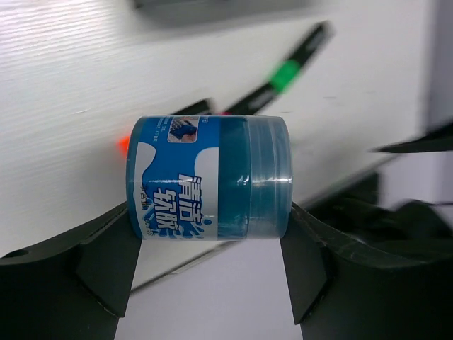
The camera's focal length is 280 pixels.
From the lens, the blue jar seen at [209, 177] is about 11.2 centimetres away.
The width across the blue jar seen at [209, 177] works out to 7.0 centimetres.
